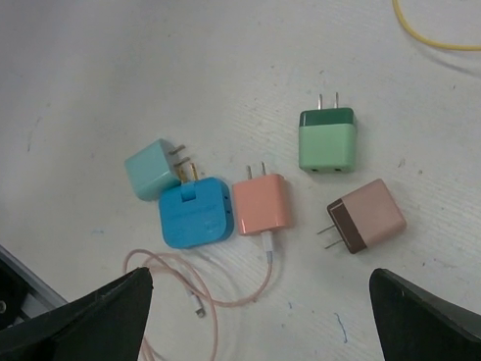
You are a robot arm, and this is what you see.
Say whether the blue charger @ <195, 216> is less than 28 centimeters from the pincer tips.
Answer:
yes
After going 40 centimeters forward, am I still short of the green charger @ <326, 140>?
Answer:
no
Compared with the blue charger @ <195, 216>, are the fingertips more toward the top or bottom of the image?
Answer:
The fingertips are nearer the bottom of the image than the blue charger @ <195, 216>.
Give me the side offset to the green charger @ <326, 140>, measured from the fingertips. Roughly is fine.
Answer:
Just about 5 centimeters right.
